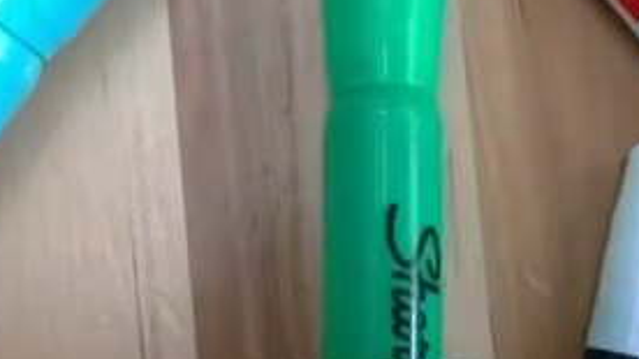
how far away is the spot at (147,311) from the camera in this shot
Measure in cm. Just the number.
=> 10.8
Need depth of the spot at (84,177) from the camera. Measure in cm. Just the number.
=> 10.9
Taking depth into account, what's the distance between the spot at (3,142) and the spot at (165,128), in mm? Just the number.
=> 23
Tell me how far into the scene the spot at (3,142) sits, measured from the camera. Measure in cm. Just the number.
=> 10.9
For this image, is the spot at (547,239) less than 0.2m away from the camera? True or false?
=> True.
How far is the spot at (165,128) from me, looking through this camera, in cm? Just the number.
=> 11.0
